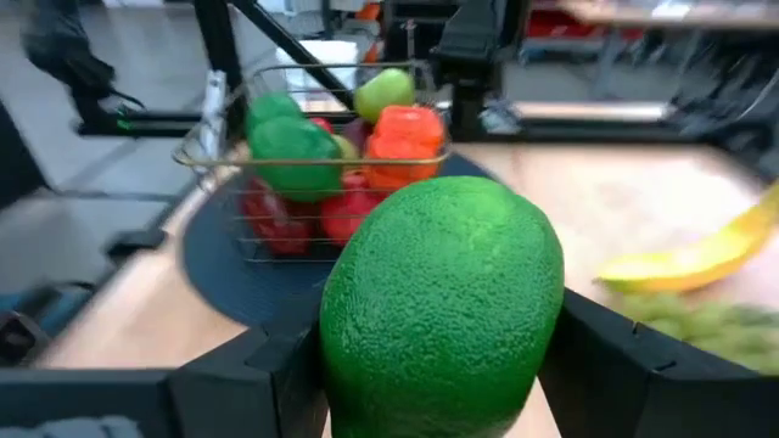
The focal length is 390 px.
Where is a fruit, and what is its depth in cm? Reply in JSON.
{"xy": [387, 90], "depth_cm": 45.8}
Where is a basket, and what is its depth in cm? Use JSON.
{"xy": [287, 224], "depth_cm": 35.9}
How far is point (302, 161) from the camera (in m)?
0.29
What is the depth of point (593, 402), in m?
0.07
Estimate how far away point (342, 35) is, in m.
2.46
